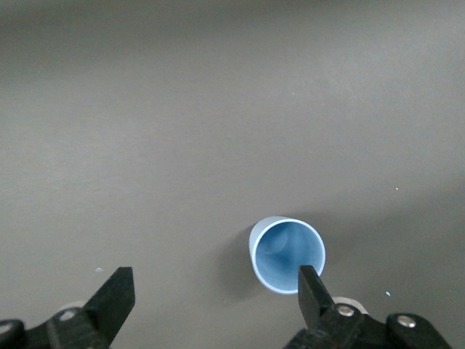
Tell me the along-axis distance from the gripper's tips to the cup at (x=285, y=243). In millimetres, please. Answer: 235 mm
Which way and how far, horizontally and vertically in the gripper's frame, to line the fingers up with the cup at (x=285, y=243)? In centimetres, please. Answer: Right by 8.2 cm, down by 5.3 cm
